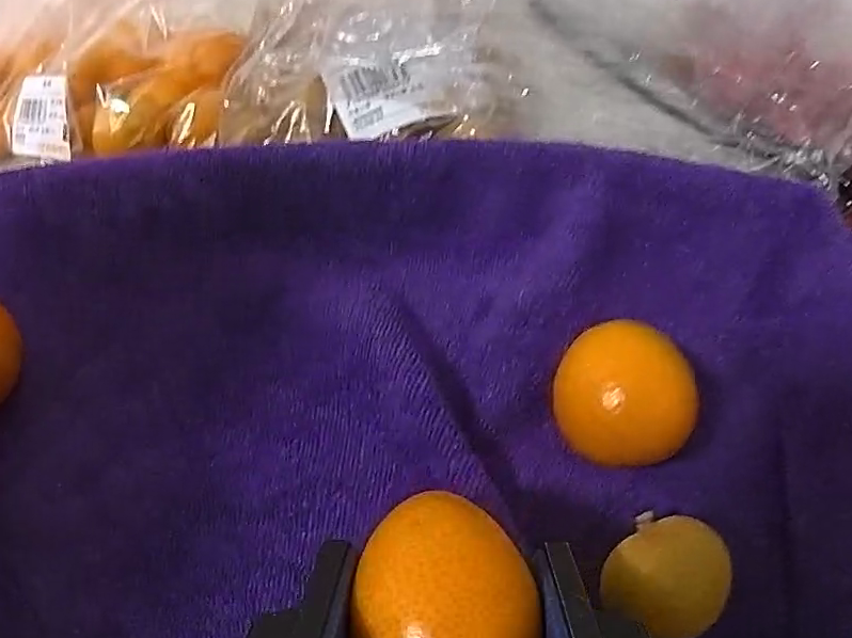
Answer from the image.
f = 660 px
Input: If the left and right halves of the photo were swapped, would the part of the cloth located at (x=270, y=345) end up in the left half?
Output: no
Input: If you kept only the pixel columns with index below width / 2, would the small yellow fruit located at (x=667, y=575) still be visible?
Output: no
Input: Taking max over x of the image's centre point and the rounder orange fruit located at (x=626, y=402), which would be picked, the object or the centre?
Output: the object
Input: Scanning the photo from top to bottom, do you reach the small yellow fruit located at (x=667, y=575) before the rounder orange fruit located at (x=626, y=402)?
Output: no
